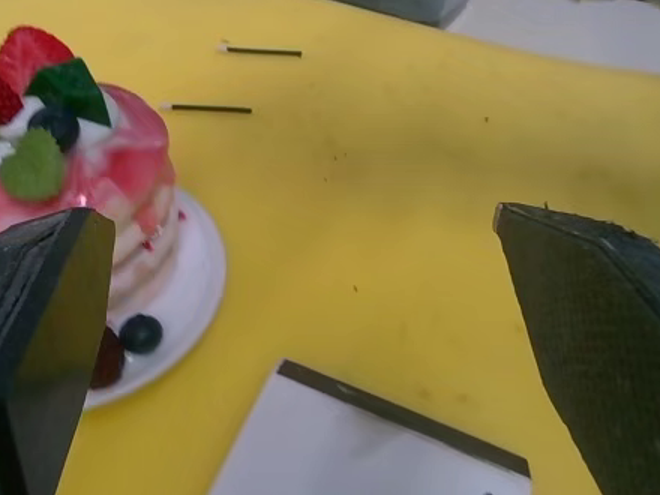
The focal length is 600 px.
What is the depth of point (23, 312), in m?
0.06
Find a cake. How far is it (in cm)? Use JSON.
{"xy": [38, 140], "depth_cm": 17.0}
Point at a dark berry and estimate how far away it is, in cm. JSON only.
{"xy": [141, 333], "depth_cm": 20.0}
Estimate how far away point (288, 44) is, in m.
0.41
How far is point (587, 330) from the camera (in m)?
0.07
